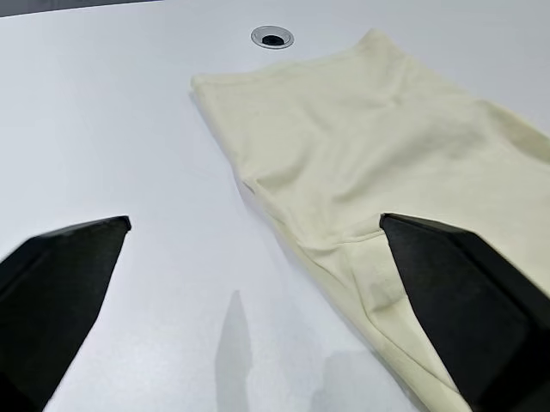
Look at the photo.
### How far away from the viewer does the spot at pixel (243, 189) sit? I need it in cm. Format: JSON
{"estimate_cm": 23.9}

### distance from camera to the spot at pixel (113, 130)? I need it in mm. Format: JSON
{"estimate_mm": 268}

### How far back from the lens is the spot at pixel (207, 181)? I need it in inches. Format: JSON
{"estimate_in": 9.5}

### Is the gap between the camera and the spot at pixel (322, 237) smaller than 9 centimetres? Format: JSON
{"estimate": false}

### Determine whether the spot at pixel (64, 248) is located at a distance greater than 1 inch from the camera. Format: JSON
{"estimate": true}

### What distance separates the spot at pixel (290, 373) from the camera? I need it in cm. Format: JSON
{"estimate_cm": 15.9}

